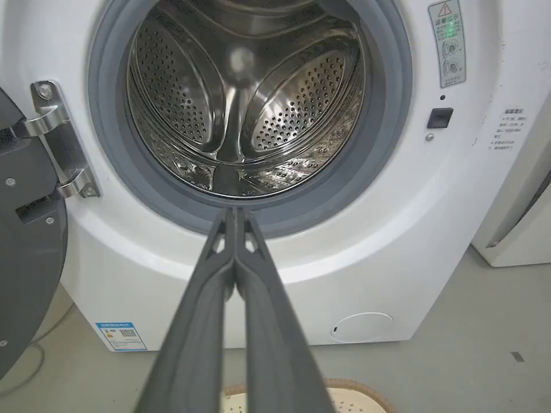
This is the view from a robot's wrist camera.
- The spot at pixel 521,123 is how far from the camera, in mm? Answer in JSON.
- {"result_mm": 317}
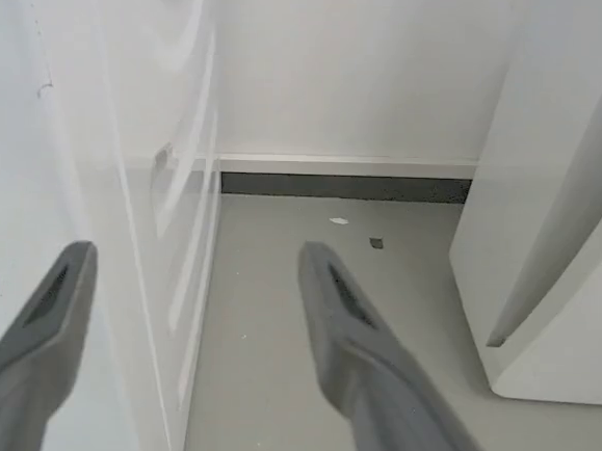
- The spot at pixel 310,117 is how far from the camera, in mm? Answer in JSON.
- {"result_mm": 731}
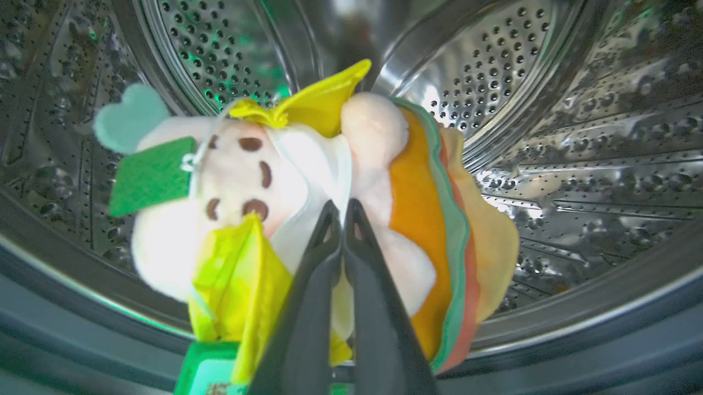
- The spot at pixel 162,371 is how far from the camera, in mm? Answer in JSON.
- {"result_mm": 121}
